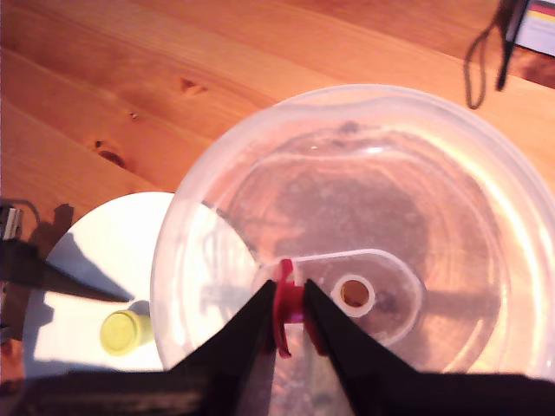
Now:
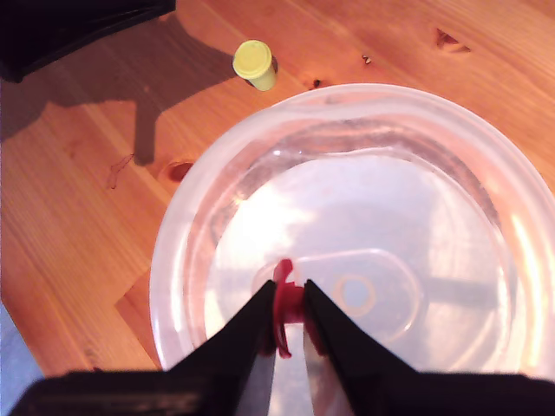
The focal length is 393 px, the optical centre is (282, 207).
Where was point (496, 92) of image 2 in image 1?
[230, 118]
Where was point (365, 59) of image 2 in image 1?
[132, 115]
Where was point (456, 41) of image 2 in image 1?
[195, 84]
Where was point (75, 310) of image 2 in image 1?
out of view
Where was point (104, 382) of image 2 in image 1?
on the gripper
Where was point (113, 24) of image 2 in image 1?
moved
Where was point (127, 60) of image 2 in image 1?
out of view
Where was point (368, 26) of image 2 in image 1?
[129, 87]
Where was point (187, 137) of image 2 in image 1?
hidden
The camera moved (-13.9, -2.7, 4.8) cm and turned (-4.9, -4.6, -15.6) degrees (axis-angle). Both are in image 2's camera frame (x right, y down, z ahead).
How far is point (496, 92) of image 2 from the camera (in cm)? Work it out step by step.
In image 1: (230, 118)
Lens distortion: small
With the camera's turn undone = (230, 118) rotated by (4.9, 4.6, 15.6) degrees = (291, 76)
Disparity in x = 291 - 496 = -205 px
Pixels from centre = 291 - 282 = 9 px
Depth = (focal length · move right - pixels from centre · move ahead) / disparity = (393 · (-13.9) - 9 · 4.8) / (-205) = (-5462.7 - 43.2) / (-205) = -5505.9 / (-205) = 26.9 cm
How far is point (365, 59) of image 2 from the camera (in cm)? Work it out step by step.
In image 1: (132, 115)
Lens distortion: small
With the camera's turn undone = (132, 115) rotated by (4.9, 4.6, 15.6) degrees = (198, 49)
Disparity in x = 198 - 365 = -167 px
Pixels from centre = 198 - 282 = -84 px
Depth = (focal length · move right - pixels from centre · move ahead) / disparity = (393 · (-13.9) - (-84) · 4.8) / (-167) = (-5462.7 - (-403.2)) / (-167) = -5059.5 / (-167) = 30.3 cm
